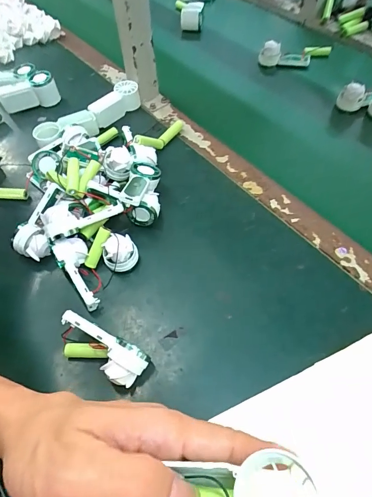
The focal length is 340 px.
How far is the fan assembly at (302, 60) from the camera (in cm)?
60.9
